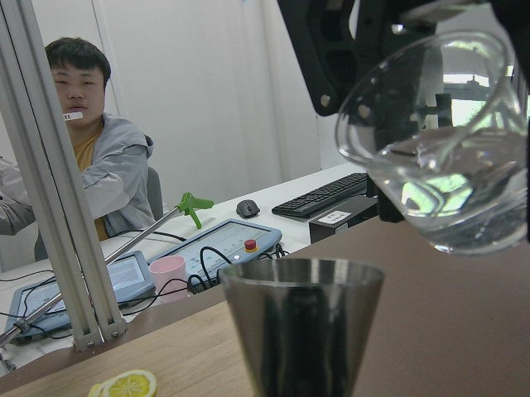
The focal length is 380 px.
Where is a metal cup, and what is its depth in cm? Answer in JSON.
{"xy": [302, 312], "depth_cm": 17.0}
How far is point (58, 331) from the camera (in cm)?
74.3
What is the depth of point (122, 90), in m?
2.313
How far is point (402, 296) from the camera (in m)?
0.564
